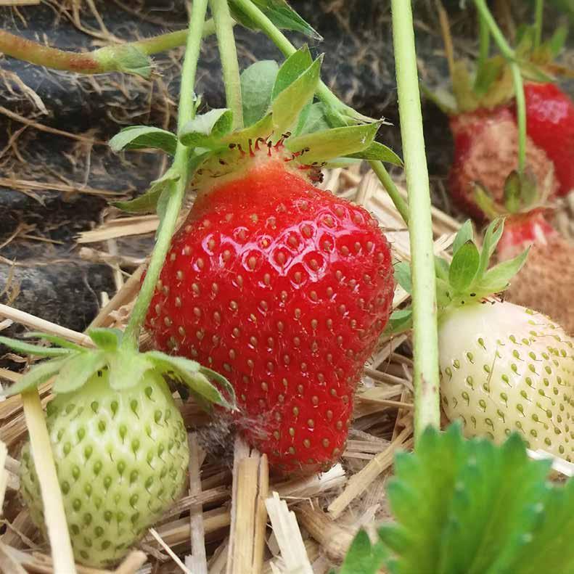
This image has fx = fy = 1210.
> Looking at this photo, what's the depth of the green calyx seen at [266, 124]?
Around 18 centimeters
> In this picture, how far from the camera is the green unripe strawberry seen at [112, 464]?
Around 16 centimeters
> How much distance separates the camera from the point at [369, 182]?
Around 26 centimeters
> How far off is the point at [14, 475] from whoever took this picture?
Around 18 centimeters
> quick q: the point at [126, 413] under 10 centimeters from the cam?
No
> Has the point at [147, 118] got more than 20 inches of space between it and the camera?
No
